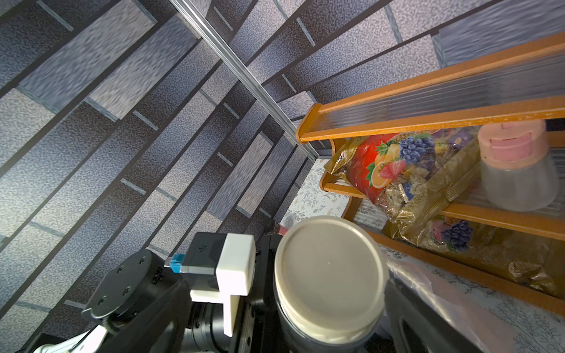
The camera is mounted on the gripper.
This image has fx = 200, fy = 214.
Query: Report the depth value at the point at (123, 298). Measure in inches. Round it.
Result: Roughly 6in.
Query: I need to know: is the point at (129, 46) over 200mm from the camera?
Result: Yep.
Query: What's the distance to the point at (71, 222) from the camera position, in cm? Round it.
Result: Roughly 52cm.
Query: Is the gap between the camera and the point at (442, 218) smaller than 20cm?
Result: Nope.
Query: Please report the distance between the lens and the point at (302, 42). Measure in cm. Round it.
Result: Roughly 52cm.
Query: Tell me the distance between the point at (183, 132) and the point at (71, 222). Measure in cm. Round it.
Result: Roughly 36cm.
